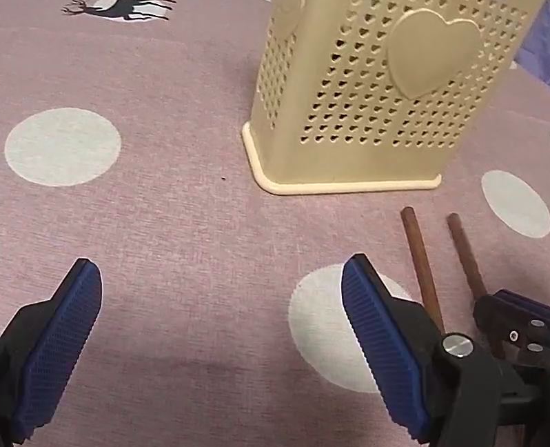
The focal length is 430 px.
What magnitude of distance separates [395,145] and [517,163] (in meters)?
0.174

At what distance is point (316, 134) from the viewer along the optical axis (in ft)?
0.699

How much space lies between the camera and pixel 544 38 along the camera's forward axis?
0.778m

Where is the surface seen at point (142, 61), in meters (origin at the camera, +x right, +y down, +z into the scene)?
(-0.101, -0.123, 0.296)

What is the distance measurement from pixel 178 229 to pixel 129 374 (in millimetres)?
79

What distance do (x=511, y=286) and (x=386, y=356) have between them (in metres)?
0.188

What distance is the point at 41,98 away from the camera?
0.242 meters

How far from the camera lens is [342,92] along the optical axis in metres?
0.194

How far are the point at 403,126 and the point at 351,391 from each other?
0.140m

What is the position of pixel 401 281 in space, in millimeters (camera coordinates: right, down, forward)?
(68, 32, 220)

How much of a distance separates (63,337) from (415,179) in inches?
9.21

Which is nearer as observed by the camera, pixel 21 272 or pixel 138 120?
pixel 21 272

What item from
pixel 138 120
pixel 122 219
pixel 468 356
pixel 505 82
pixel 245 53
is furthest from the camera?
pixel 505 82

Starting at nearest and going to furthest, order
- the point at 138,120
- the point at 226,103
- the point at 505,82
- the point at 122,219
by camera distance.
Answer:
the point at 122,219
the point at 138,120
the point at 226,103
the point at 505,82

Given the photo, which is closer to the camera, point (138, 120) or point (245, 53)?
point (138, 120)

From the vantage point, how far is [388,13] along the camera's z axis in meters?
0.160

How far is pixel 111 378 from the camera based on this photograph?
6.00 inches

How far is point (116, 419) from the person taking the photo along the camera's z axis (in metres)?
0.143

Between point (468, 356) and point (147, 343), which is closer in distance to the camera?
point (468, 356)

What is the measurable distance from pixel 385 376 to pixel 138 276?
0.418 ft

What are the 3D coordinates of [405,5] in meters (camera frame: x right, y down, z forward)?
(0.059, -0.090, 0.158)

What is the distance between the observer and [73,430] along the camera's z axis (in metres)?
0.134

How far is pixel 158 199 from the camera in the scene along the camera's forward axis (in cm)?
21.6
